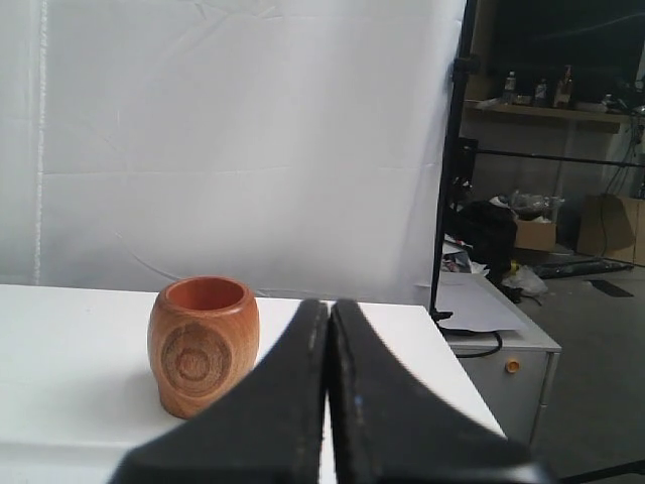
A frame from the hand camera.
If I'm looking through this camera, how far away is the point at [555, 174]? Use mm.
Approx. 4541 millimeters.
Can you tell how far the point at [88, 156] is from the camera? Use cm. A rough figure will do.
Approx. 75 centimeters.
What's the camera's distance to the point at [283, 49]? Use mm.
Approx. 736 millimeters.
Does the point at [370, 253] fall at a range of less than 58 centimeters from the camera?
No.
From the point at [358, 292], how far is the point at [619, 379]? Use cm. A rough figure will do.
Approx. 206 centimeters.
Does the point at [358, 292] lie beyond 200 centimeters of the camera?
No.
